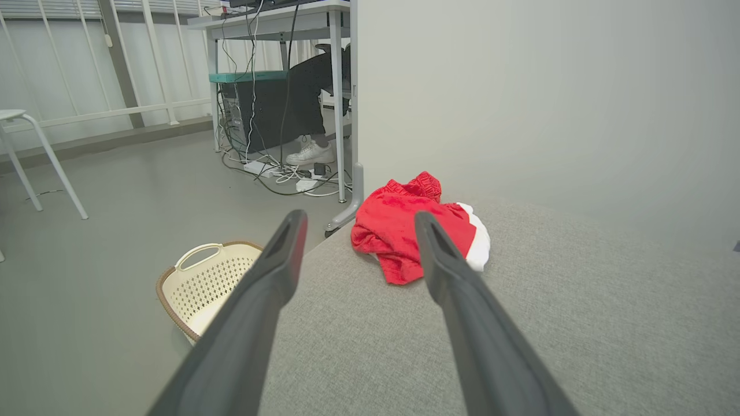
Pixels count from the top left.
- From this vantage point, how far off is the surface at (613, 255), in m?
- About 0.334 m
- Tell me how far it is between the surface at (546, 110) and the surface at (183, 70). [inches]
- About 105.3 in
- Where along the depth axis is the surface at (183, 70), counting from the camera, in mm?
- About 2270 mm
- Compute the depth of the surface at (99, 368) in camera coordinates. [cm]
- About 63.1 cm
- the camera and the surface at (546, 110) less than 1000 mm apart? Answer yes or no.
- Yes
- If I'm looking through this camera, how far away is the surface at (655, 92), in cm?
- About 53.4 cm
